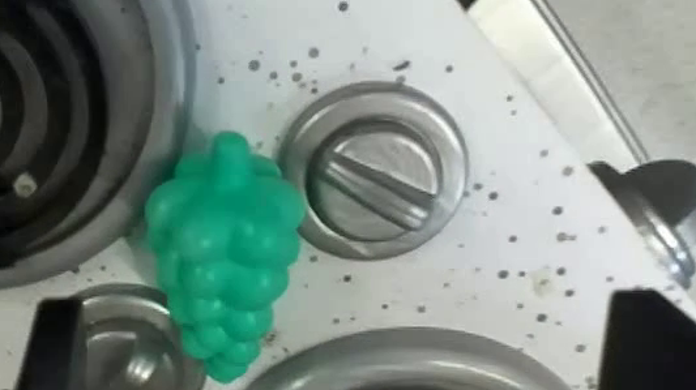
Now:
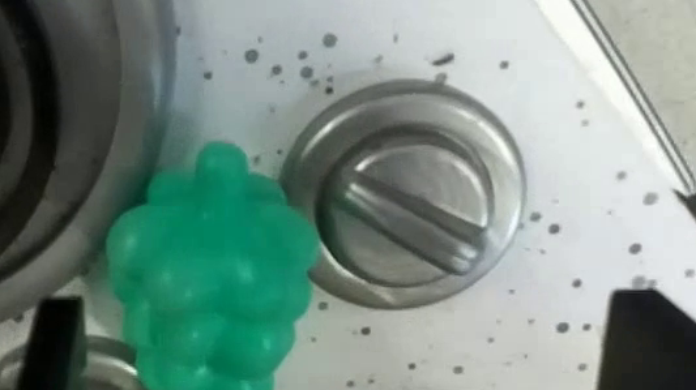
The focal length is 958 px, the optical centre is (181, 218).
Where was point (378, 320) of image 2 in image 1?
[356, 269]
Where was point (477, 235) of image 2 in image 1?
[428, 200]
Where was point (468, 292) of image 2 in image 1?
[425, 246]
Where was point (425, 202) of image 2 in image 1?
[387, 176]
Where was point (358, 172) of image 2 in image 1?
[336, 153]
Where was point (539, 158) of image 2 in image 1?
[478, 140]
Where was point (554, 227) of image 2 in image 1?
[492, 194]
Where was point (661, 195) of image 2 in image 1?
[576, 167]
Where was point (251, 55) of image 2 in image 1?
[253, 64]
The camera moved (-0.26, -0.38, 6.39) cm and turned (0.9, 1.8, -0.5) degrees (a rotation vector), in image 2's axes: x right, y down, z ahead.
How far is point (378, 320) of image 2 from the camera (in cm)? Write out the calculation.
In image 1: (356, 269)
Lens distortion: small
Corrected for the turn = (356, 269) rotated by (-0.9, -1.8, 0.5) degrees = (325, 285)
Shift in x = 325 - 378 = -53 px
Pixels from centre = 325 - 181 = 144 px
Depth = (focal length * move right - pixels from centre * move ahead) / shift = (958 * (-0.26) - 144 * 6.39) / (-53) = (-249.08 - 920.16) / (-53) = -1169.24 / (-53) = 22.1 cm
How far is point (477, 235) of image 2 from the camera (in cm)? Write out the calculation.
In image 1: (428, 200)
Lens distortion: small
Corrected for the turn = (428, 200) rotated by (-0.9, -1.8, 0.5) degrees = (396, 217)
Shift in x = 396 - 477 = -81 px
Pixels from centre = 396 - 181 = 215 px
Depth = (focal length * move right - pixels from centre * move ahead) / shift = (958 * (-0.26) - 215 * 6.39) / (-81) = (-249.08 - 1373.85) / (-81) = -1622.93 / (-81) = 20.0 cm
